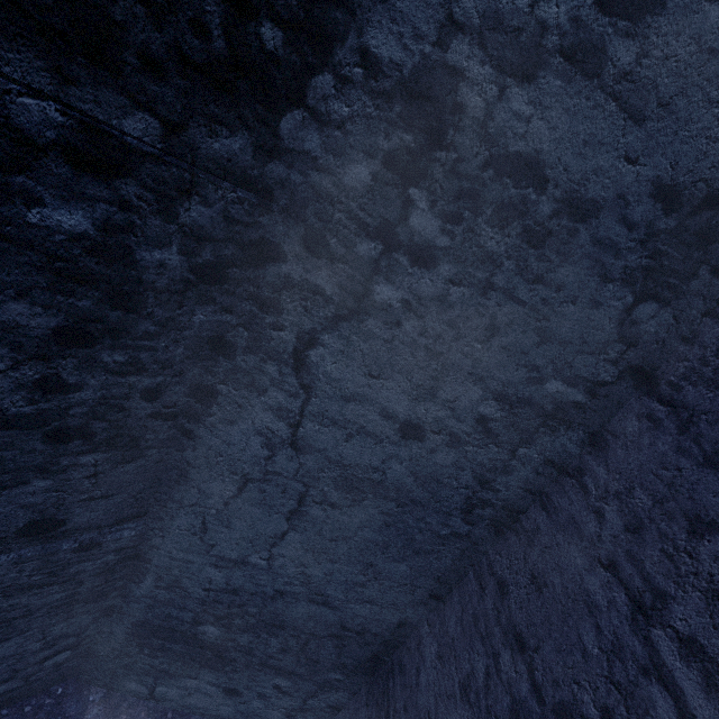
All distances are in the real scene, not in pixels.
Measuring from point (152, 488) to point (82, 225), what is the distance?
1.85 m

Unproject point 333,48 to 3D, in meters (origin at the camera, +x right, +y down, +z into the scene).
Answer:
(-0.11, -1.33, 1.54)

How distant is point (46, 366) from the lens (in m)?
1.67

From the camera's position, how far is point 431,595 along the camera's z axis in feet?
9.73

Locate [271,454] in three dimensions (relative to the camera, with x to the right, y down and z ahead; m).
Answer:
(-0.60, 0.64, 2.43)

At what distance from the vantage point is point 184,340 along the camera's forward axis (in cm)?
198

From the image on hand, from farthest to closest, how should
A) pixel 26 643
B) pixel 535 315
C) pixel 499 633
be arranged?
pixel 26 643, pixel 499 633, pixel 535 315

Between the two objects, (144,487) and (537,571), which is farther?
(144,487)

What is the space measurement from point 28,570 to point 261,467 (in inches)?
61.5

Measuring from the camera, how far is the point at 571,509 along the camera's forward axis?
2.31 m

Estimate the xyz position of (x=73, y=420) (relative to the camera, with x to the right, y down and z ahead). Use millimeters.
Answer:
(-1503, 322, 1890)

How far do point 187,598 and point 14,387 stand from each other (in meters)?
2.30

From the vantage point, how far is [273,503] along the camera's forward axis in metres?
2.60

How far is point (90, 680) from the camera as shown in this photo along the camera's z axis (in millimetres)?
3432

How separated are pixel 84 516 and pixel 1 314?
153 cm

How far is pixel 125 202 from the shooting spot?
4.86ft

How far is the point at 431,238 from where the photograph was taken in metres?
1.90

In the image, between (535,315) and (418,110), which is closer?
(418,110)

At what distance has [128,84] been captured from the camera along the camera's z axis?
1277 millimetres

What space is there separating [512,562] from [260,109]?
308 centimetres

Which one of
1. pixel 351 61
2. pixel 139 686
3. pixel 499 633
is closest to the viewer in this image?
pixel 351 61

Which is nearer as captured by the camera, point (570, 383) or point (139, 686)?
point (570, 383)

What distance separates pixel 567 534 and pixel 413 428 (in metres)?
1.15
